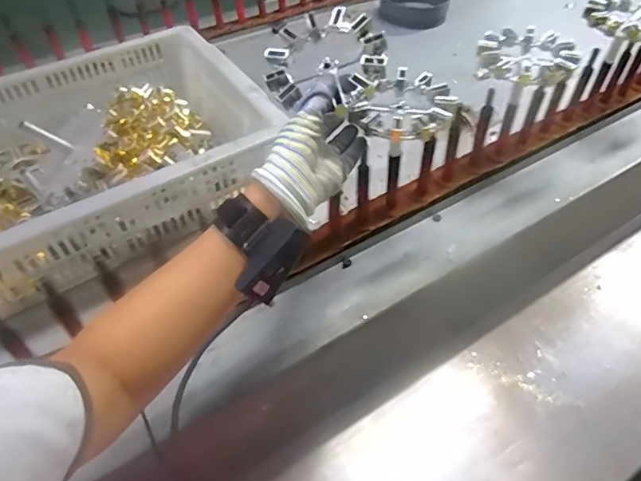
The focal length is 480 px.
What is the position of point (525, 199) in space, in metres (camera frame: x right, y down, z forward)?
(0.301, -0.060, 0.696)

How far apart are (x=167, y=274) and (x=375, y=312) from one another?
0.277 meters

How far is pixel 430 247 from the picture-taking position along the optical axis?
0.650 meters

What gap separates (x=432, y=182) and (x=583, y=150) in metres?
0.277

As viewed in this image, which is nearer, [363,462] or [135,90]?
[363,462]

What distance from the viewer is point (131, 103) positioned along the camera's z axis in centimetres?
76.5

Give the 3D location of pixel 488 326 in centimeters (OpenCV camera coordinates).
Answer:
(26.4, 13.3, 76.2)

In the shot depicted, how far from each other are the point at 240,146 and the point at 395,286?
261mm

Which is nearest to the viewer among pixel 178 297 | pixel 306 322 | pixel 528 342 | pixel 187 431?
pixel 178 297

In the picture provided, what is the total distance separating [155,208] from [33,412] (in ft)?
1.218

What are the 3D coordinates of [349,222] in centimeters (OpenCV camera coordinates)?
(4.0, -2.6, 65.0)

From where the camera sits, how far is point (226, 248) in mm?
411

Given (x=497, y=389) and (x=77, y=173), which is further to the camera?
(x=497, y=389)

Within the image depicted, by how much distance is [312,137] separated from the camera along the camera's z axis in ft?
1.411

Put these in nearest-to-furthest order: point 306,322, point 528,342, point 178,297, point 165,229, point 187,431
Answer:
point 178,297 < point 187,431 < point 306,322 < point 165,229 < point 528,342

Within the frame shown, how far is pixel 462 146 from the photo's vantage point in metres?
0.803

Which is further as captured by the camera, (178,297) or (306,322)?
(306,322)

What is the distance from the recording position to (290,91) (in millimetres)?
472

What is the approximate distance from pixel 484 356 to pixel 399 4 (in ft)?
2.663

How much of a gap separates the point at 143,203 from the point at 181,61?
33.6 centimetres

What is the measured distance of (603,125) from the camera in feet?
2.577

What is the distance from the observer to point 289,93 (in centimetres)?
47.1

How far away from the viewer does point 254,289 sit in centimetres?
38.9
